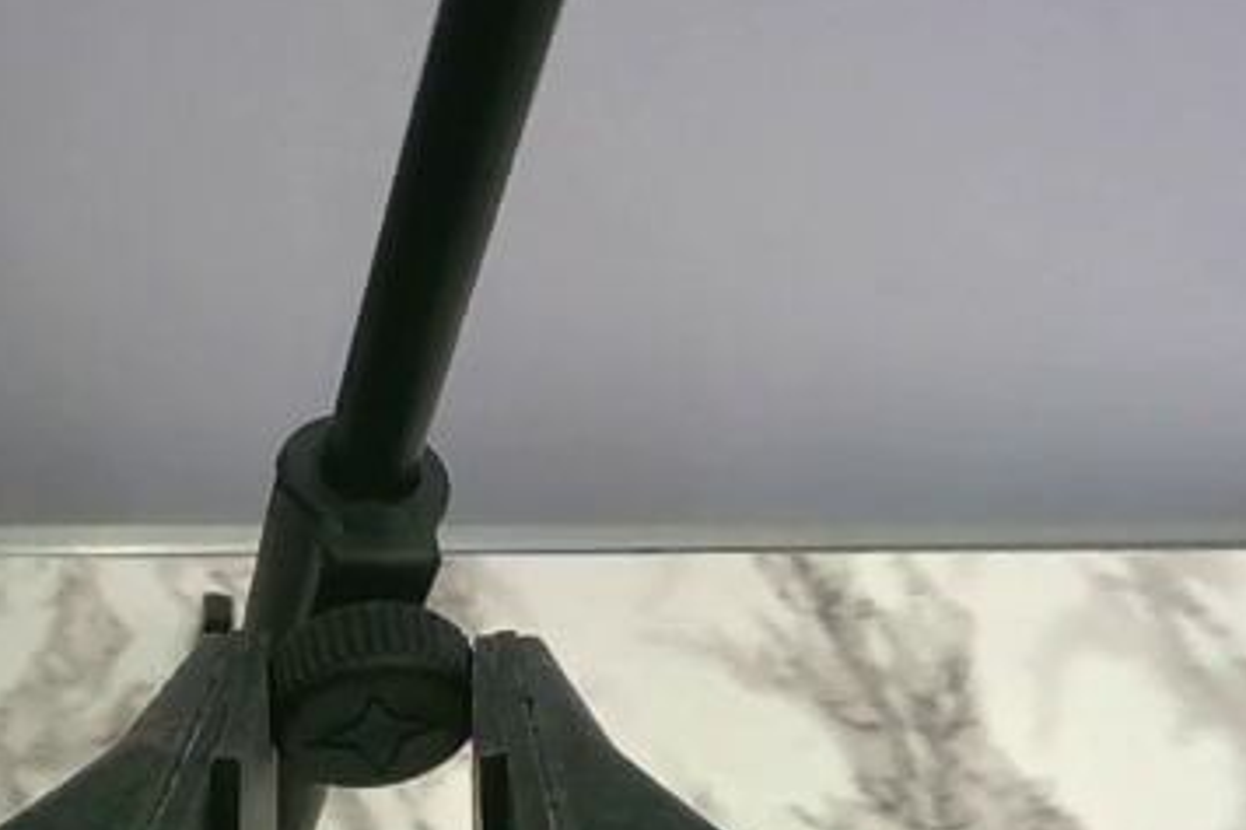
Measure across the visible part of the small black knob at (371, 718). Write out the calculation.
True size: about 1.8 cm
Endpoints: (371, 604), (371, 782)
Apparent size = 782 - 604 = 178 px
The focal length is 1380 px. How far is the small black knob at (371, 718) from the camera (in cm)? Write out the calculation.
Depth = focal length * true size / apparent size = 1380 * 1.8 / 178 = 14.0 cm
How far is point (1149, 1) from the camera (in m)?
0.369
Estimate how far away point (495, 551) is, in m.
0.390
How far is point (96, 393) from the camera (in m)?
0.363
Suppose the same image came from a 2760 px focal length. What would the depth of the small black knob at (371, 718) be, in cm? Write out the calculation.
Depth = focal length * true size / apparent size = 2760 * 1.8 / 178 = 27.9 cm
